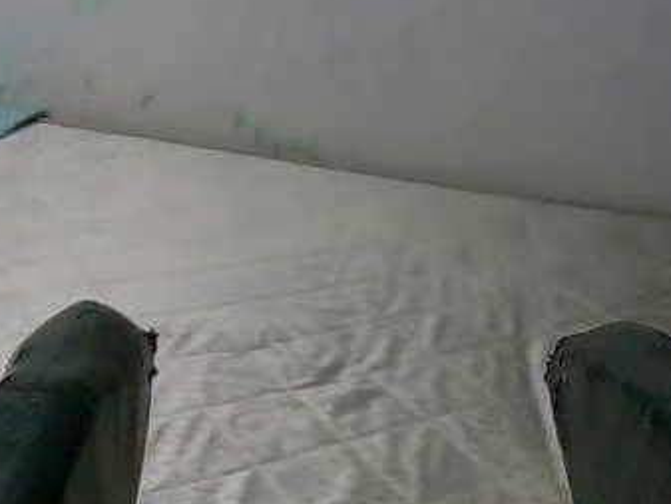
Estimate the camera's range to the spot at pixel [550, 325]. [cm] 98.7 centimetres
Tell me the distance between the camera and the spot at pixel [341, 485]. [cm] 67.6 centimetres
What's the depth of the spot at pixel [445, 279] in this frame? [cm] 107.5 centimetres
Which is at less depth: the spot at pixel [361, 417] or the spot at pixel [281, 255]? The spot at pixel [361, 417]
